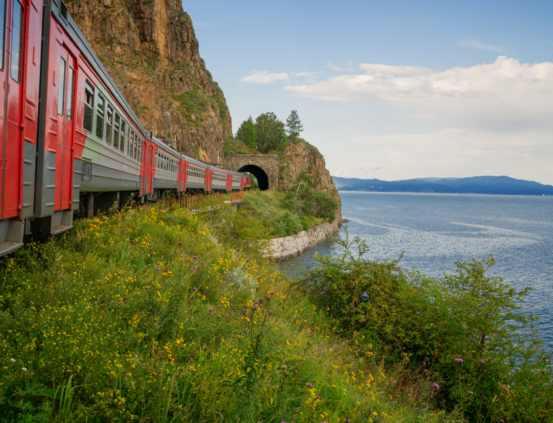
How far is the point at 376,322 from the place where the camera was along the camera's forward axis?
412 inches

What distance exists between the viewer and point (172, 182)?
20.4 meters

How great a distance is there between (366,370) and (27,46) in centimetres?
695

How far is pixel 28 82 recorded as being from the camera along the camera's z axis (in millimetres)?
4265

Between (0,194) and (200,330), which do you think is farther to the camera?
(200,330)

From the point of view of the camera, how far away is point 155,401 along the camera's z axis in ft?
9.90

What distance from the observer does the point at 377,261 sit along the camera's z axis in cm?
1254

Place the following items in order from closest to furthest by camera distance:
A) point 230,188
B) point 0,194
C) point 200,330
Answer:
1. point 0,194
2. point 200,330
3. point 230,188

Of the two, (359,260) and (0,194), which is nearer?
(0,194)

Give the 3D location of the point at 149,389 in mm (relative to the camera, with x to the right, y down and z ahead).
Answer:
(-1047, 1477, 3022)

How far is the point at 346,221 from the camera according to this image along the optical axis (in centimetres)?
7500

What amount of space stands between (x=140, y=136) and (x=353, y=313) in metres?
9.73

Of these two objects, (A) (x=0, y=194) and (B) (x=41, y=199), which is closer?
(A) (x=0, y=194)

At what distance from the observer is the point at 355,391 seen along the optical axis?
16.0 feet

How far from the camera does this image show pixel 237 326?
15.1 feet

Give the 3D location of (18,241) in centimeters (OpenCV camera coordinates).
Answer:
(-288, 34, 422)

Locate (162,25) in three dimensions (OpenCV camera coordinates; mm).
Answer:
(-19572, -32033, 65622)

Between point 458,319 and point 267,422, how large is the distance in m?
8.17

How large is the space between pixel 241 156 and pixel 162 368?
246 ft

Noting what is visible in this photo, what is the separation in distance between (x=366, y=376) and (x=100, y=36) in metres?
61.7

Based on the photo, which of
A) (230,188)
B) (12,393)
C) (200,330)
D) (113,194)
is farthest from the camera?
(230,188)

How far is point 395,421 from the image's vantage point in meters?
4.13

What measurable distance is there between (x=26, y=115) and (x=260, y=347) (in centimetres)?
364
